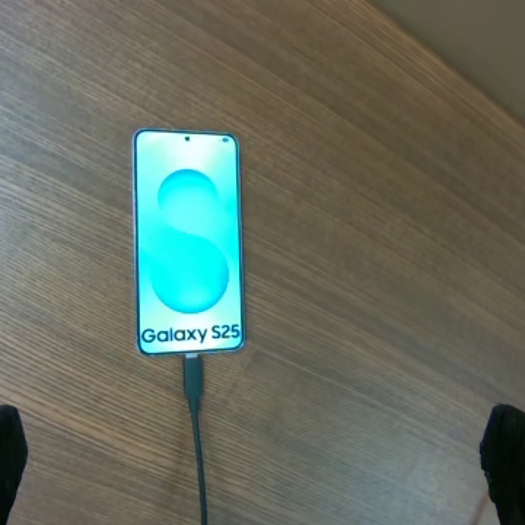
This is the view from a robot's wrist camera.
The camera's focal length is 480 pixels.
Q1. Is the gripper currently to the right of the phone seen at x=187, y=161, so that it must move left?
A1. yes

